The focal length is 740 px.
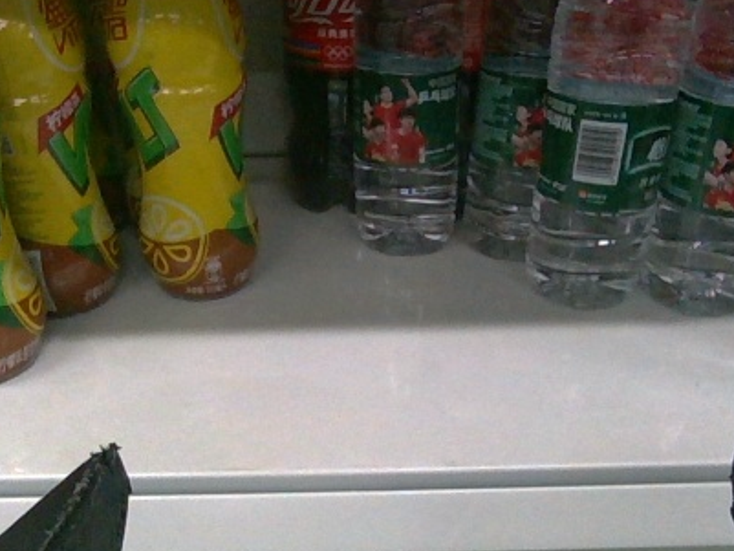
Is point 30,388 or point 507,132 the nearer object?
point 30,388

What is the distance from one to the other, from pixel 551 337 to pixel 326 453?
14.6 centimetres

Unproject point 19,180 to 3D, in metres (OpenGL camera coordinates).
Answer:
(-0.168, 0.046, -0.357)

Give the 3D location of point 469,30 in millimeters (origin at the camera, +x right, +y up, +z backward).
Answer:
(59, 141, -434)

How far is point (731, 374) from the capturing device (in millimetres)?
362

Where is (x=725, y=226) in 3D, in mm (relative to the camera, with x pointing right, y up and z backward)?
(184, 25, -381)

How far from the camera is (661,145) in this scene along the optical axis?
0.376m

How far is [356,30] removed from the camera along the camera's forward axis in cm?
42.7

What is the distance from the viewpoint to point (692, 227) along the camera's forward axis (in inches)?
15.34

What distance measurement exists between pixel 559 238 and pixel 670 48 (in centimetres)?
10.7

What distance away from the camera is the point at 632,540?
30.8cm

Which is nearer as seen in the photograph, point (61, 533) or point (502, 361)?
point (61, 533)

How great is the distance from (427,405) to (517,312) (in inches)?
3.97

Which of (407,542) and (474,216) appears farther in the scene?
(474,216)

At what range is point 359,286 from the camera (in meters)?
0.438

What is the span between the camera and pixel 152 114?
0.363 meters

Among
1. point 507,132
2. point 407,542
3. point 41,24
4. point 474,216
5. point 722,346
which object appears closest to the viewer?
point 407,542

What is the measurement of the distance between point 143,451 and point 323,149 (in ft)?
0.851

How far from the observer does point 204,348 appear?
1.237ft

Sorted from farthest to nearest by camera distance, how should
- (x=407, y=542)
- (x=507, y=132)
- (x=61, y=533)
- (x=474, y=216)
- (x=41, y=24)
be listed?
(x=474, y=216) > (x=507, y=132) > (x=41, y=24) > (x=407, y=542) > (x=61, y=533)

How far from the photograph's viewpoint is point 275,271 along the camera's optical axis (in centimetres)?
45.3

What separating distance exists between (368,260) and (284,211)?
0.312 ft

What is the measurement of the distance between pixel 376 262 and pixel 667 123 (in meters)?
0.184
